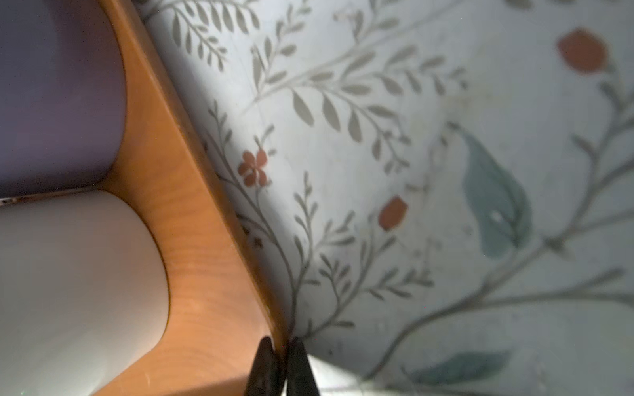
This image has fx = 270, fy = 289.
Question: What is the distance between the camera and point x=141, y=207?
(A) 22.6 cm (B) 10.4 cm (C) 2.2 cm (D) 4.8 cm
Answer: B

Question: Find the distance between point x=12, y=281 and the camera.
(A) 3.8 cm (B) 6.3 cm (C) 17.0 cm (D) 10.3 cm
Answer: B

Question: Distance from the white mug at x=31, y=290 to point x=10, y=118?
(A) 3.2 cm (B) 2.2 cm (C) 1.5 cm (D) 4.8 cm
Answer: D

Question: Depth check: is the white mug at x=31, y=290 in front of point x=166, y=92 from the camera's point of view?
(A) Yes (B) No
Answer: A

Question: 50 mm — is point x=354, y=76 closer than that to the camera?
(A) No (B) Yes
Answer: A

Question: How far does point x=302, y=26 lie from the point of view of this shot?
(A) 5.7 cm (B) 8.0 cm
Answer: B

